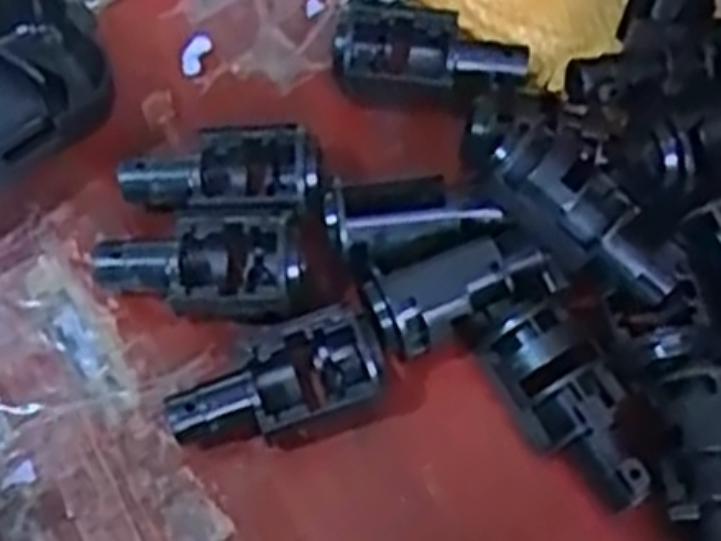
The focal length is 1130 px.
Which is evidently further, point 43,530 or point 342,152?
point 342,152

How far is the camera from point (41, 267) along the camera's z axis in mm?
303

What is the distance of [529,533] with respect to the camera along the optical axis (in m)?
0.27

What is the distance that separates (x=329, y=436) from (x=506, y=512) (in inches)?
1.85

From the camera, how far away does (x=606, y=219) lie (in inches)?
10.55

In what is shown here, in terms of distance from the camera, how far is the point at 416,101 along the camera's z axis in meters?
0.32

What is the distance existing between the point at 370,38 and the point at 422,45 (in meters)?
0.01

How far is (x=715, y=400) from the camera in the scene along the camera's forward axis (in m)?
0.26

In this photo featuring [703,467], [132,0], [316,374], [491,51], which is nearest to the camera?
[703,467]

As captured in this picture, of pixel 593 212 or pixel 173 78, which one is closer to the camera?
pixel 593 212

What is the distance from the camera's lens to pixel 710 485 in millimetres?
256

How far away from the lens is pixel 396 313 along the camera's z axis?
10.85 inches

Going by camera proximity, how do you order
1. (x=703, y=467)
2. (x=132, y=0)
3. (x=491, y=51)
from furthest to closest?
(x=132, y=0) > (x=491, y=51) > (x=703, y=467)

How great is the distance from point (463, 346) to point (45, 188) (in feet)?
0.40

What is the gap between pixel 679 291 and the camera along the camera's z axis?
0.28 metres

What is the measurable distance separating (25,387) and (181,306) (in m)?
0.05

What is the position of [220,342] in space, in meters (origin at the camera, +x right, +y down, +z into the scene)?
(-0.036, 0.019, 0.290)

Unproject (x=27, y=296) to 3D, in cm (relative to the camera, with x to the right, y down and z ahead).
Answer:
(-8.9, 0.7, 29.8)

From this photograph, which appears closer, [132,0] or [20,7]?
[20,7]

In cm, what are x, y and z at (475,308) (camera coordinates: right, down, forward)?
(2.8, 0.9, 28.2)

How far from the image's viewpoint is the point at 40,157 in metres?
0.30

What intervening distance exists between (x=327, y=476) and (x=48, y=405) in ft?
0.24
